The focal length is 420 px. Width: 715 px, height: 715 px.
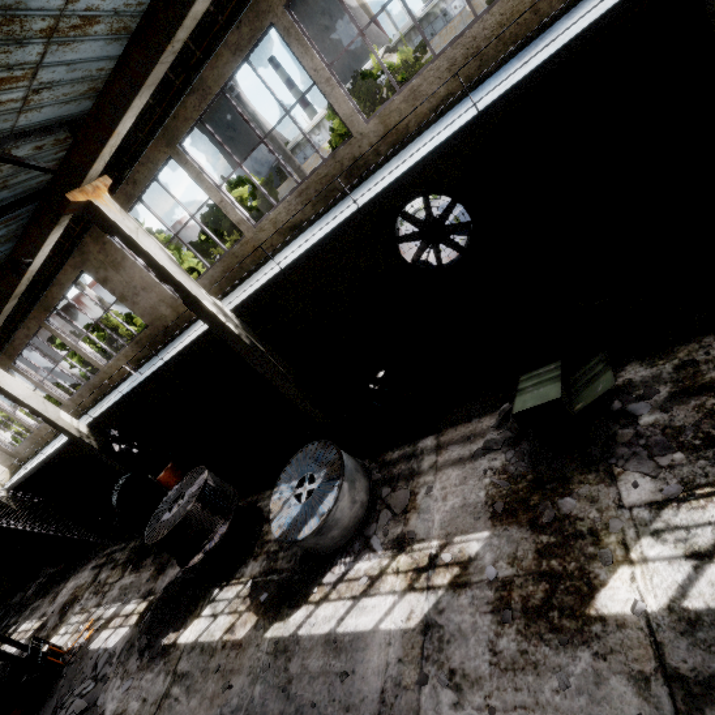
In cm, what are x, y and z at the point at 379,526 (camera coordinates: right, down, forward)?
(40, 312, 761)

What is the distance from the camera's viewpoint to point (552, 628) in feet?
15.3

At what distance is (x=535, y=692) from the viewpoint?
4345 mm

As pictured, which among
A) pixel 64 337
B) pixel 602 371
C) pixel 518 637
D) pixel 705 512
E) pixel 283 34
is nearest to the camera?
pixel 705 512

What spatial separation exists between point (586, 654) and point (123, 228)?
34.1 feet

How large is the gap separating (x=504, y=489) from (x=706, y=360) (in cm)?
329

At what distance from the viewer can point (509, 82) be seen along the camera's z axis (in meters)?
6.73

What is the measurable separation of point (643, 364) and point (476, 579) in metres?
4.06

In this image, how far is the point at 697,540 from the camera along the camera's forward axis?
435cm

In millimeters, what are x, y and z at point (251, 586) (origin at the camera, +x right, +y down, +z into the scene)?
(-2289, 4942, 8880)

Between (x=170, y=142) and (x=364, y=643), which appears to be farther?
(x=170, y=142)

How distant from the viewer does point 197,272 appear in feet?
114

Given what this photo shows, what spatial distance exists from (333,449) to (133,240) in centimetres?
612

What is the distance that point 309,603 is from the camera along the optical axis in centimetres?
740

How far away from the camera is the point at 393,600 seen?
6.30 m

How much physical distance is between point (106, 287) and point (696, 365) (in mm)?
15784

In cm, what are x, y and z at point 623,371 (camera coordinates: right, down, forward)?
(414, 22, 648)

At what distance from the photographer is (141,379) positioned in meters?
13.2

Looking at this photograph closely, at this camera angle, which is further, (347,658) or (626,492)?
(347,658)

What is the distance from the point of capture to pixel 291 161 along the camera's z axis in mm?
14754

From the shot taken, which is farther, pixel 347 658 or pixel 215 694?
pixel 215 694

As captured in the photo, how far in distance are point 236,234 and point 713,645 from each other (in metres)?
28.9

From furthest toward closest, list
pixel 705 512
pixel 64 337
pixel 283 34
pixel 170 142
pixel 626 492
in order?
pixel 64 337, pixel 170 142, pixel 283 34, pixel 626 492, pixel 705 512
